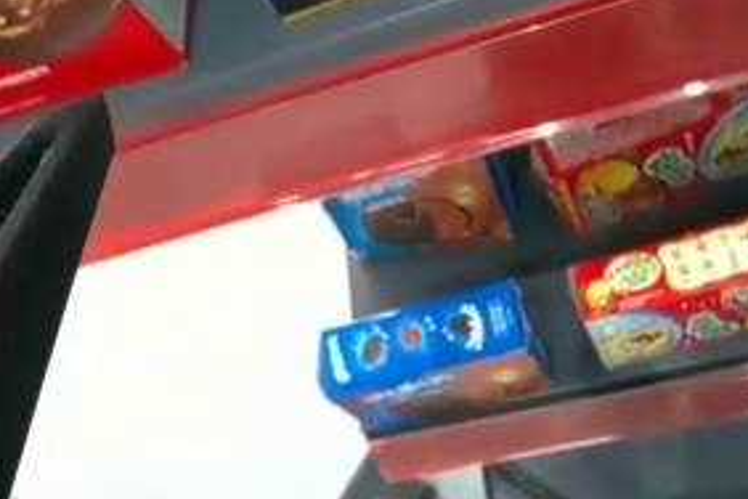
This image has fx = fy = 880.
Question: How long is the dark blue cracker box seen at 436,359 from one end to the other? No need to be exact.
Answer: Roughly 13 centimetres at its longest.

